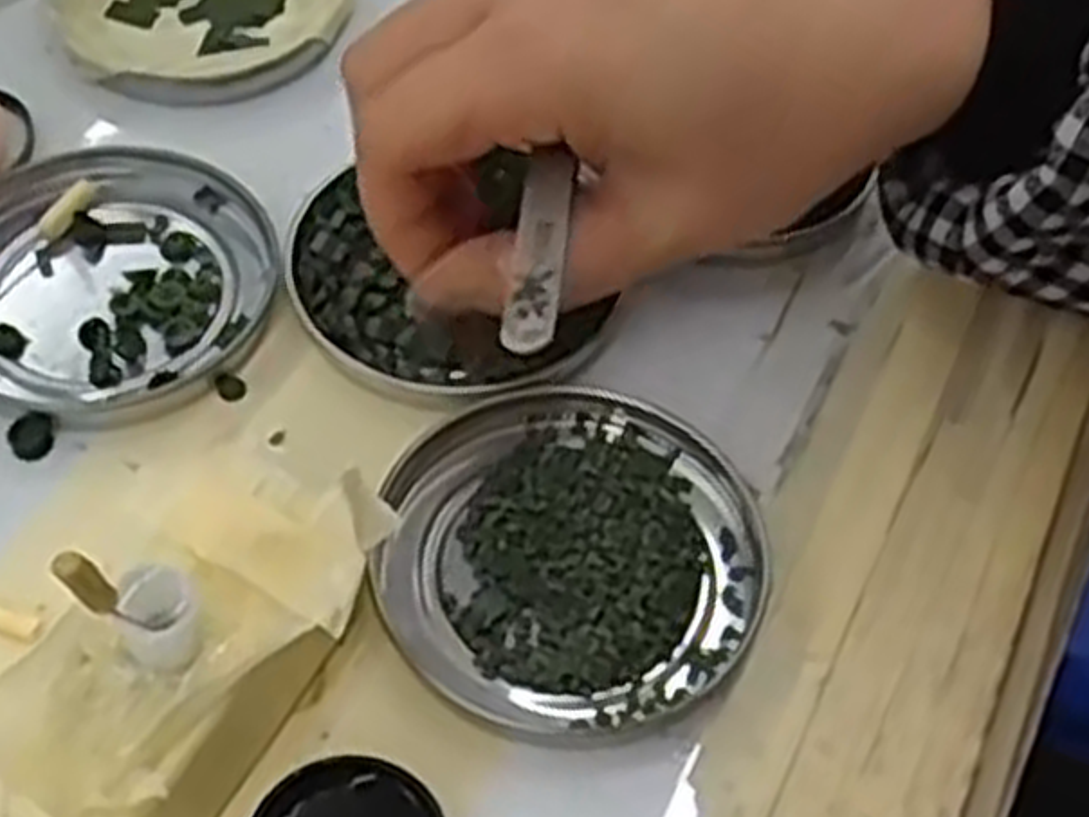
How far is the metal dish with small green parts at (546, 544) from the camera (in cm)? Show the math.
Edge pixels: (369, 567), (770, 567)
True span: about 8.2 cm
Apparent span = 770 - 369 = 401 px
Focal length: about 1450 px
Distance from the camera = focal length * true span / apparent span = 1450 * 8.2 / 401 = 29.7 cm
